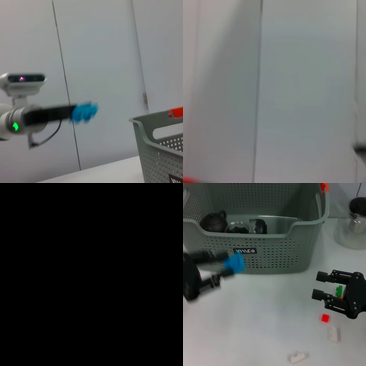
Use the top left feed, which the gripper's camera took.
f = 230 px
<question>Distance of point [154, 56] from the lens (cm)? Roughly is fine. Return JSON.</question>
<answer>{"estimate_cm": 84}</answer>
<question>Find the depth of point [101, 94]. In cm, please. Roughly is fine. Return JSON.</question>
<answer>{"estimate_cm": 90}</answer>
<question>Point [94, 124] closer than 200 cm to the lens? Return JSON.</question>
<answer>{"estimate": true}</answer>
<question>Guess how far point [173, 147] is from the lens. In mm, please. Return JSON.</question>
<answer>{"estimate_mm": 575}</answer>
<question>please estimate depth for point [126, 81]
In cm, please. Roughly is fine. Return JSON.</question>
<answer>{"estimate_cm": 91}</answer>
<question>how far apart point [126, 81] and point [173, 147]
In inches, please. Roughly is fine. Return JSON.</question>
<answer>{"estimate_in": 15}</answer>
